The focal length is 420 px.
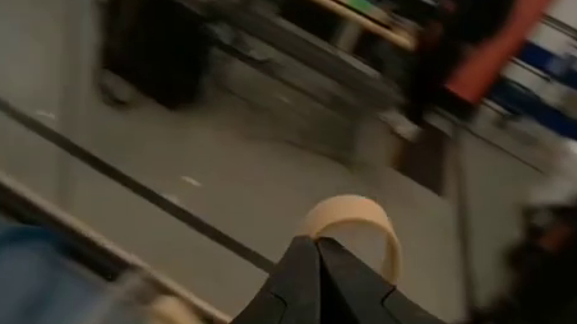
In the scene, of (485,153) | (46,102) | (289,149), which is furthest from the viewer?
(485,153)

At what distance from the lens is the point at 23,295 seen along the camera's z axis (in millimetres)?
323

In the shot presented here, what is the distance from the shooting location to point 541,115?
15.157 ft

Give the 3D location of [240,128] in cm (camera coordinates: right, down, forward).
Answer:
(-29.1, -20.1, 252.3)

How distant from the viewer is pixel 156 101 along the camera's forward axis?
7.849 feet

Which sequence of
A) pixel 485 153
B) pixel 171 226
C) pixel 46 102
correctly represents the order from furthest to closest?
pixel 485 153
pixel 46 102
pixel 171 226

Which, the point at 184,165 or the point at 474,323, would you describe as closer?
the point at 474,323

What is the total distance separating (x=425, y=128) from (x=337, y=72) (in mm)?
1758

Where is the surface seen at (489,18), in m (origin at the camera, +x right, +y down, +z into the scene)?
(1.768, -1.260, 3.748)

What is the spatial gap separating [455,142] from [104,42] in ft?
10.472

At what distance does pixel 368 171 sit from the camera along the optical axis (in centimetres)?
277.7

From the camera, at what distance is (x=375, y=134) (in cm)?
335.7

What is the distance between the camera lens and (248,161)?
89.42 inches

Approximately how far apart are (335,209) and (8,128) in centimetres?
202.0

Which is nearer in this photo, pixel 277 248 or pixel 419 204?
pixel 277 248

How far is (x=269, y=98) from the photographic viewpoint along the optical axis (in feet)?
9.852

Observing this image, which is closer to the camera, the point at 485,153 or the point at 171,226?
the point at 171,226

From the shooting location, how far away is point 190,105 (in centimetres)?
249.2

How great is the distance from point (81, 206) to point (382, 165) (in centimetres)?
201.0

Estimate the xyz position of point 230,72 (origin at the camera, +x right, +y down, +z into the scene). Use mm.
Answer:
(-417, -637, 2989)

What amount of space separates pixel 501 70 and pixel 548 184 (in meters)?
1.685

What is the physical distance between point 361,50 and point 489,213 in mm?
1550

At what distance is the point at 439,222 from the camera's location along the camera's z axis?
2.629 metres
